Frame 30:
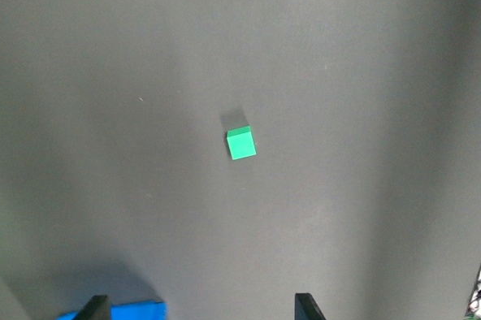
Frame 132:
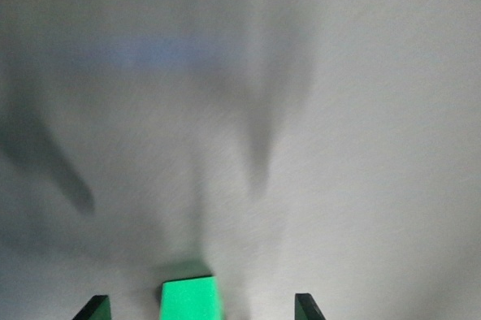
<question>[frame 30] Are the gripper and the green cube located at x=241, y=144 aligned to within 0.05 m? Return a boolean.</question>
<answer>false</answer>
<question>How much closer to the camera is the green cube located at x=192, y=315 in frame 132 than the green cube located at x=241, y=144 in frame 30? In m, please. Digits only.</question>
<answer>0.276</answer>
